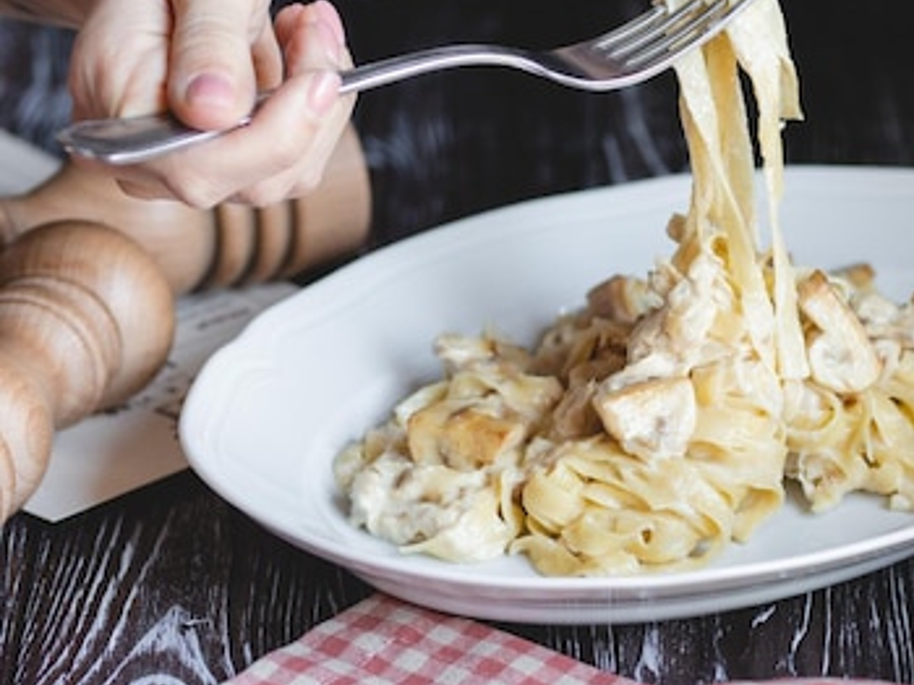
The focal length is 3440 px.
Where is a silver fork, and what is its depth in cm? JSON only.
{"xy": [560, 66], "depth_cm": 94.4}
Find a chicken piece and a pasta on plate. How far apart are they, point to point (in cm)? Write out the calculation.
Chicken piece: pixel (836, 338), depth ~ 96.9 cm
Pasta on plate: pixel (690, 372), depth ~ 94.8 cm
Gap across the image ~ 4.2 cm
Depth gap = 96.9 - 94.8 = 2.1 cm
Straight-line distance = sqrt(gap across the image**2 + depth gap**2) = sqrt(4.2**2 + 2.1**2) = 4.7 cm
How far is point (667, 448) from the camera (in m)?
0.93
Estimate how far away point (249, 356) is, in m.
1.01
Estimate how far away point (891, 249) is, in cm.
108.8
